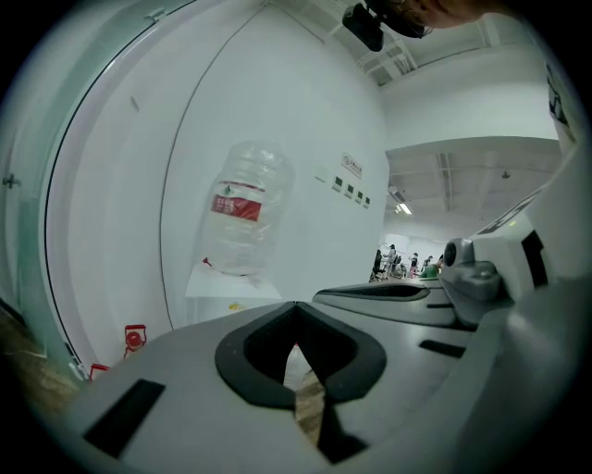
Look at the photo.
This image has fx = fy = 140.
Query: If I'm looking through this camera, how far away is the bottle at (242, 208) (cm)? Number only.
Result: 37
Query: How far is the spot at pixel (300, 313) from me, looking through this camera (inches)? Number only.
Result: 4
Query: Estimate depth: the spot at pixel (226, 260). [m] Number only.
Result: 0.39
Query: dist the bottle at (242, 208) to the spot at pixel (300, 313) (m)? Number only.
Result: 0.34
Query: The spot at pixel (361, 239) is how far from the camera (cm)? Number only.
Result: 110
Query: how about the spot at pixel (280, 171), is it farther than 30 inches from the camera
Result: no
